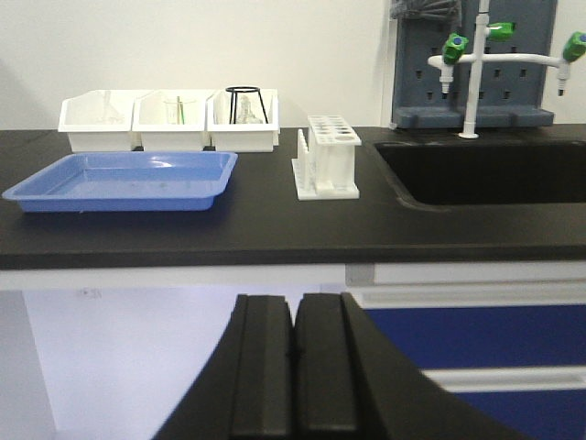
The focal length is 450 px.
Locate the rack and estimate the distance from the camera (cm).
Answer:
[328,158], 73.4 cm

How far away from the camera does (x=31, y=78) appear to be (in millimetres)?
1216

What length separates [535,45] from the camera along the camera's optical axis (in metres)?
1.172

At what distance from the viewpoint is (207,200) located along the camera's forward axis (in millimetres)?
678

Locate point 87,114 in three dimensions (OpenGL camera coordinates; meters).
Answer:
(-0.481, 0.218, -1.081)

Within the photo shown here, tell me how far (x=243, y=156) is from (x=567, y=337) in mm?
667

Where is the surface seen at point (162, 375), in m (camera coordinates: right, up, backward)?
(-0.309, -0.408, -1.101)

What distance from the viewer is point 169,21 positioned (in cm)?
117.0

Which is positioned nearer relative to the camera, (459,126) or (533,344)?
(533,344)

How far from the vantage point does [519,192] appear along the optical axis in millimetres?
1104

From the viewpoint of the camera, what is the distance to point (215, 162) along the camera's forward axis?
0.884 m

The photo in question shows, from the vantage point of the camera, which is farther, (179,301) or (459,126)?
(459,126)

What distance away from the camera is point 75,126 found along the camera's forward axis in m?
0.980

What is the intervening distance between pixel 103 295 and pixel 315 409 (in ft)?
3.511

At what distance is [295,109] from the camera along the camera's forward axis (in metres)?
1.251

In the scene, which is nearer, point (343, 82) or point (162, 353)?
point (162, 353)

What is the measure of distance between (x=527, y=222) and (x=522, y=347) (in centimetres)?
18.0

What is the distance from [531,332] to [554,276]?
92 mm
